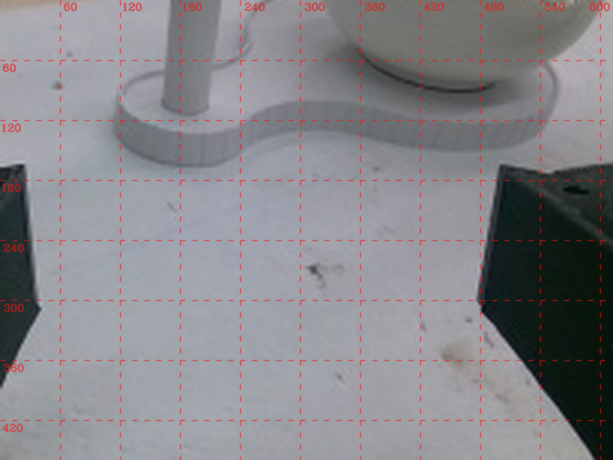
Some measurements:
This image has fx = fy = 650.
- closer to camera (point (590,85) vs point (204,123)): Point (204,123)
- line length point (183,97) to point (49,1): 16.4 cm
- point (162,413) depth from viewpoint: 17.1 cm
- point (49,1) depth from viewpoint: 36.1 cm
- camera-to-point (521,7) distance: 27.6 cm
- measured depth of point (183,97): 26.2 cm
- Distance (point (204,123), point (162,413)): 13.0 cm
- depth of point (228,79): 29.9 cm
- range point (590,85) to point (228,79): 22.7 cm
